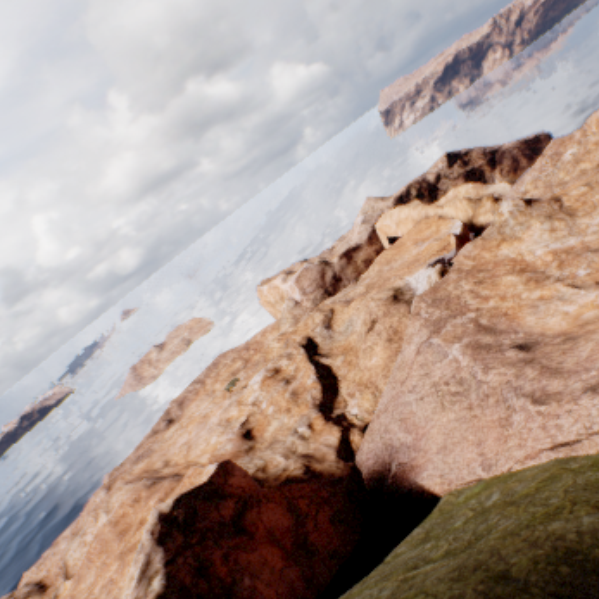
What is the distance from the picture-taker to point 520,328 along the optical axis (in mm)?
29119

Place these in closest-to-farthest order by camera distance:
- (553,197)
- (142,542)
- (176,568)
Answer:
(176,568), (142,542), (553,197)

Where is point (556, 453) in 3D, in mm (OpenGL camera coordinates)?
(10389, -6217, -20444)

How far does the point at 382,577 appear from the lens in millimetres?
17476

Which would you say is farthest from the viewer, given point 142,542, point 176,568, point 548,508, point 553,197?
point 553,197

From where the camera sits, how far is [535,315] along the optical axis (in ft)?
97.6

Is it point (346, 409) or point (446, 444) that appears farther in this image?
point (346, 409)

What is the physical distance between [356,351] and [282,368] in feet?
24.8

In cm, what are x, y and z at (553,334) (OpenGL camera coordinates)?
(1329, -181, -2706)

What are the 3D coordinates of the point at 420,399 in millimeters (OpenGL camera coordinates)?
(7370, -6109, -32171)

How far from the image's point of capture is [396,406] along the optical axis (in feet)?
112

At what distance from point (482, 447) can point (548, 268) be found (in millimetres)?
15122

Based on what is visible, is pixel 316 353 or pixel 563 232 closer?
pixel 563 232

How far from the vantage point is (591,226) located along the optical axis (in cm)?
3532

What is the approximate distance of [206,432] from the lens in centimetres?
5045

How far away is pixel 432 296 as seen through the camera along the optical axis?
128 feet

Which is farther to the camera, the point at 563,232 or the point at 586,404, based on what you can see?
the point at 563,232

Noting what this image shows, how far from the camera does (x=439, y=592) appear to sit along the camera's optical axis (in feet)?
41.7

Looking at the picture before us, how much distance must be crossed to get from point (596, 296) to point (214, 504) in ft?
72.6

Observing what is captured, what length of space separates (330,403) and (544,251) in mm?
19241

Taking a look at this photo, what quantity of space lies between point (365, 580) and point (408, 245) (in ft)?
159

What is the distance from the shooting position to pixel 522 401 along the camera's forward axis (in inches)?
927

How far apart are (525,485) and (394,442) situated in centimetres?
1257
